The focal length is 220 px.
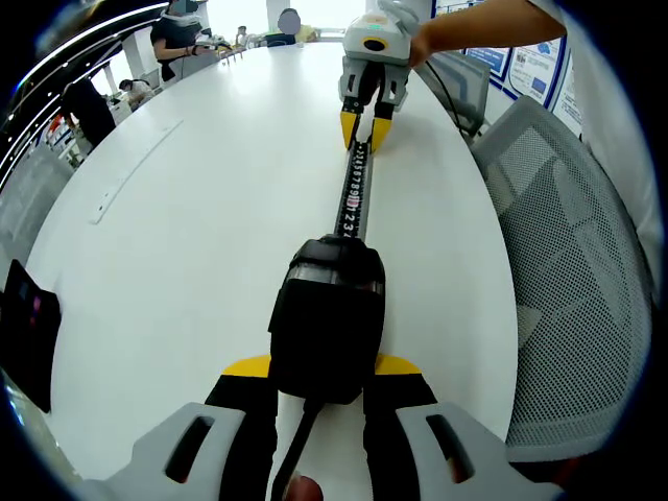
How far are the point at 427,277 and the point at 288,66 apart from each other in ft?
2.689

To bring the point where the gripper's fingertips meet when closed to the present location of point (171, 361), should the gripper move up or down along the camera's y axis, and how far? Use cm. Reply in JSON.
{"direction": "down", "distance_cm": 3.3}

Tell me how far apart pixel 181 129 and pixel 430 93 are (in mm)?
616

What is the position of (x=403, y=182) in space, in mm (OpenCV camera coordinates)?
(87, -83, 238)

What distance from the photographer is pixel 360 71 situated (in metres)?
0.205

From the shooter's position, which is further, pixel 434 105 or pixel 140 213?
pixel 434 105

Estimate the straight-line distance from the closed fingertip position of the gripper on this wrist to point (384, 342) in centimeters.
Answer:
5.5

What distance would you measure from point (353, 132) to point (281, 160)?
0.097 meters

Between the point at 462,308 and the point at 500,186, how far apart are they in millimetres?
219

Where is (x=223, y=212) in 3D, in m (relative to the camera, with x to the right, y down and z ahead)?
(-0.111, -0.044, 0.214)

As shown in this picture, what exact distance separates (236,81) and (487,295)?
0.795 meters

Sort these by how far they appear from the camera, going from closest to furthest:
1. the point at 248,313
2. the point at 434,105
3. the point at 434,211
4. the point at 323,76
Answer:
the point at 248,313 → the point at 434,211 → the point at 434,105 → the point at 323,76

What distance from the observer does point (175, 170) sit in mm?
258

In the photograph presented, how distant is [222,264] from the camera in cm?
18.3

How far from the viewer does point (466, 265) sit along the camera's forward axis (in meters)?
0.187

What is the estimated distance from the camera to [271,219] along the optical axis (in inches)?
8.23

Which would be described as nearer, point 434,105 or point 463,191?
point 463,191

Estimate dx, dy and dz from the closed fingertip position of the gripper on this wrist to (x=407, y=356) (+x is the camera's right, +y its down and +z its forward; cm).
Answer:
(5.6, 1.9, 3.2)

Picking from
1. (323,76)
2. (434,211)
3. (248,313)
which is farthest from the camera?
(323,76)

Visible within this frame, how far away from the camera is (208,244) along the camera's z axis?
0.633 feet

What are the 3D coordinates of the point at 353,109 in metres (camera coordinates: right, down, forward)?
(0.030, -0.179, 0.231)

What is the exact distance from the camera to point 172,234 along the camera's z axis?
200 millimetres

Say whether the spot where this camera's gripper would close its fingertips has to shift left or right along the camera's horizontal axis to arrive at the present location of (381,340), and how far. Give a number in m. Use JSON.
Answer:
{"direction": "right", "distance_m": 0.036}

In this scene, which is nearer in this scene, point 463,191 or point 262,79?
point 463,191

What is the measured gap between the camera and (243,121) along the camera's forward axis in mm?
322

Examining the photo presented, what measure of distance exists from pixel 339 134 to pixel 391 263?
212 millimetres

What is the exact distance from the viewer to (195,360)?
0.456 feet
